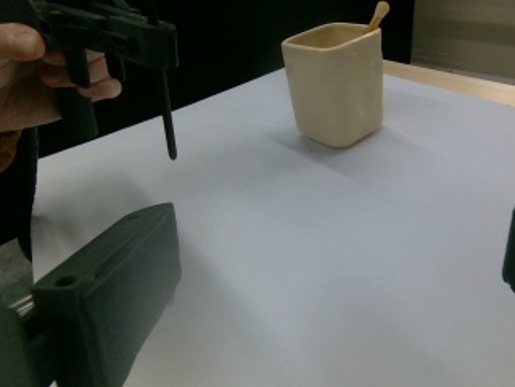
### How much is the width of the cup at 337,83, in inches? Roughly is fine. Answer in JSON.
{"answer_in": 4}

